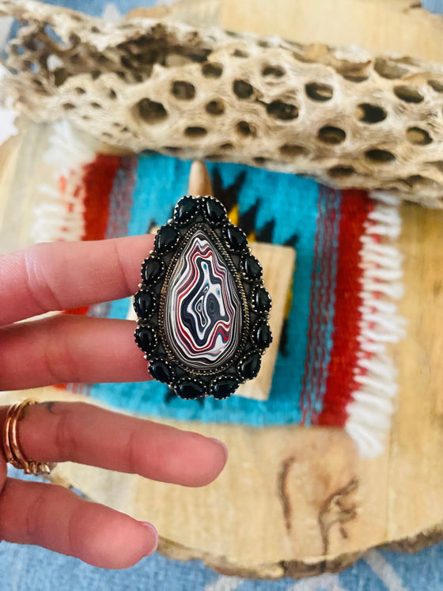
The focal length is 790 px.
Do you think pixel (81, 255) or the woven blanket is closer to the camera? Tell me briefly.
Pixel (81, 255), it seems.
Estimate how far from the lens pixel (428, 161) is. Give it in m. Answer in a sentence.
Its depth is about 0.268 metres.
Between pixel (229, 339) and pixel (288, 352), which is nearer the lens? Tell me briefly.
Pixel (229, 339), by the look of it.
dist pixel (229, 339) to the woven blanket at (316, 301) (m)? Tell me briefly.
Around 0.071 metres.
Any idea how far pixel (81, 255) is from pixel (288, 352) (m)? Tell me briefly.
Best guess: 0.094 metres.
